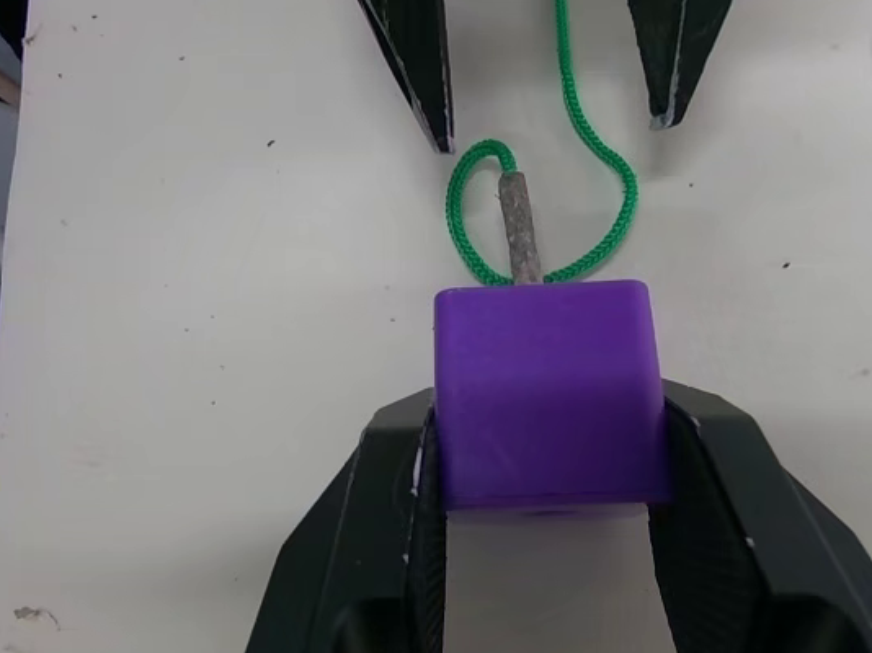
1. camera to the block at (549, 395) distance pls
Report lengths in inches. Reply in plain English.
The range from the camera to the block at (549, 395) is 3.1 inches.
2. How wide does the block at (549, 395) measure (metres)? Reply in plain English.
Side to side, the width of the block at (549, 395) is about 0.028 metres.
